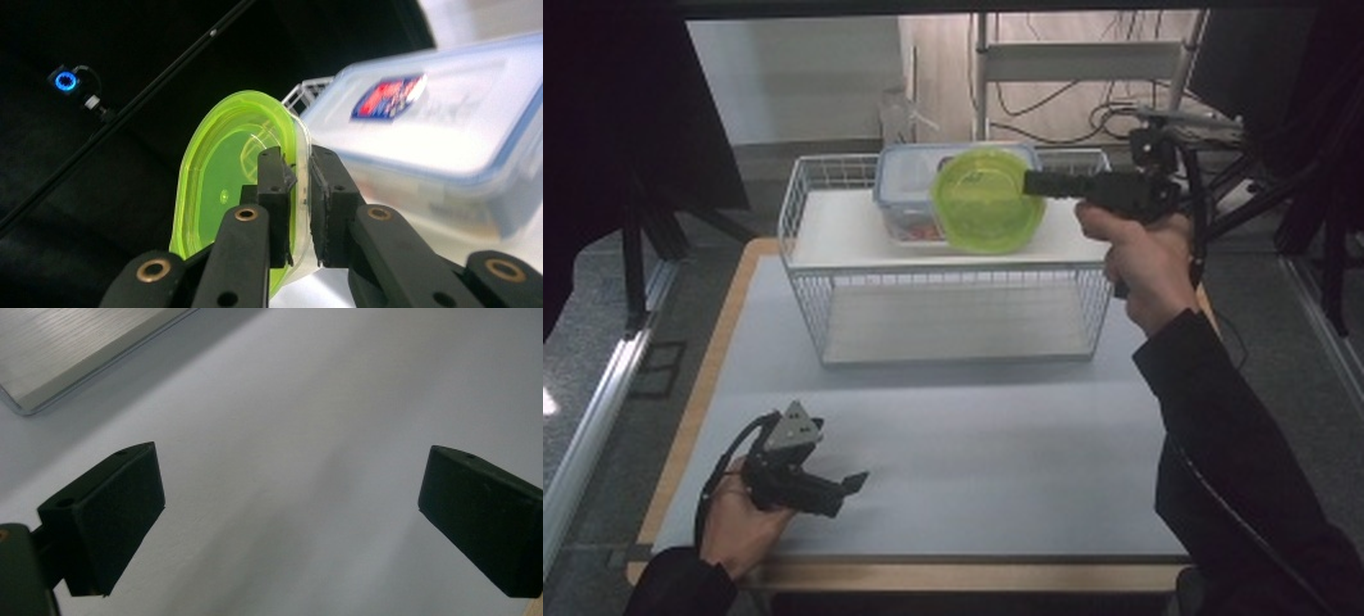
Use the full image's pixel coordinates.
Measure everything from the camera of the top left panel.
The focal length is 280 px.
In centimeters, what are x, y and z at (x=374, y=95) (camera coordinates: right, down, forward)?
(8.7, -4.9, 23.2)

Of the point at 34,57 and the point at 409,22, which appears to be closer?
the point at 34,57

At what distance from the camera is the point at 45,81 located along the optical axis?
3.091ft

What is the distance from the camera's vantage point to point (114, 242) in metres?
1.118

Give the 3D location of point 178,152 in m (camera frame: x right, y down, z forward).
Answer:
(-0.400, -0.012, 1.214)

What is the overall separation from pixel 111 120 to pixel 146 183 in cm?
29.9

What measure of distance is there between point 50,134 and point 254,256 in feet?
3.939

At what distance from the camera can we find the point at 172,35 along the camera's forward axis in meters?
1.086

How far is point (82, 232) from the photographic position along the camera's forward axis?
1.058 m

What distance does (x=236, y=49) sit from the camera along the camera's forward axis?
1.215 metres

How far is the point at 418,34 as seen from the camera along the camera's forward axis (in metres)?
1.213

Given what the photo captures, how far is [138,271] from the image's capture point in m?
0.060

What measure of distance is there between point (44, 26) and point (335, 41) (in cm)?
113.2

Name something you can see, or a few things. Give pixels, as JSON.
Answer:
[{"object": "bowl", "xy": [225, 198]}]

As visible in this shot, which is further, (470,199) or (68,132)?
(68,132)

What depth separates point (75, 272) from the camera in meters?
1.055

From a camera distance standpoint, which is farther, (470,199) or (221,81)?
(221,81)

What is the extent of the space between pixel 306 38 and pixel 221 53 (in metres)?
0.428
